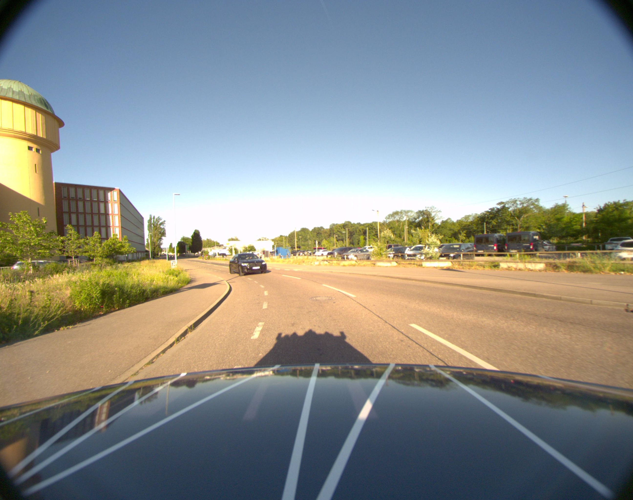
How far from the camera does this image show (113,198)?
61981 mm

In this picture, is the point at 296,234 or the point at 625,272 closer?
the point at 625,272

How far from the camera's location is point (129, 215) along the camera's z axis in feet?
246

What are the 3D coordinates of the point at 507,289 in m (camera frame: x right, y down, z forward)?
(6.60, 1.28, 7.74)

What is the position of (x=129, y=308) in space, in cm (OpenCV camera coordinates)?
(-556, 166, 656)

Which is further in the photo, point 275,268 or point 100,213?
point 100,213

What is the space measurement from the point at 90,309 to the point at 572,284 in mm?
14847

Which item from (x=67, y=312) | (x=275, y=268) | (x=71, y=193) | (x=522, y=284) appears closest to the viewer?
(x=67, y=312)

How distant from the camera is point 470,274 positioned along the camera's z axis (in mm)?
11651

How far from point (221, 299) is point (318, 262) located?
1696 centimetres

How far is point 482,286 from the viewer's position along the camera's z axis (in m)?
8.33

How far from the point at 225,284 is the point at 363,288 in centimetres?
771

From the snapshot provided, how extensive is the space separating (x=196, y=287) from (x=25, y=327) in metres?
7.43

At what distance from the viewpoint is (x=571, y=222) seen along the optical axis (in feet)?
102

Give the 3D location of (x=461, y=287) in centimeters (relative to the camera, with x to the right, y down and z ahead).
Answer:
(554, 133, 854)

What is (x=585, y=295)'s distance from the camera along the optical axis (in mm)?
6328

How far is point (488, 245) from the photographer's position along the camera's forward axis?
2326 cm

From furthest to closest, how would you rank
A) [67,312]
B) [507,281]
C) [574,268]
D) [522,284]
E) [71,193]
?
[71,193], [574,268], [507,281], [522,284], [67,312]

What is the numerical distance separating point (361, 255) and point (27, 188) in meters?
66.5

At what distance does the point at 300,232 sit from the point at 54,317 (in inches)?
1083

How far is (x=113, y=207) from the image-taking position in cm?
6199

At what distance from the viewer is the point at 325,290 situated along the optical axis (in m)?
9.23

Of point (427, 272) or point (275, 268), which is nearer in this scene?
point (427, 272)
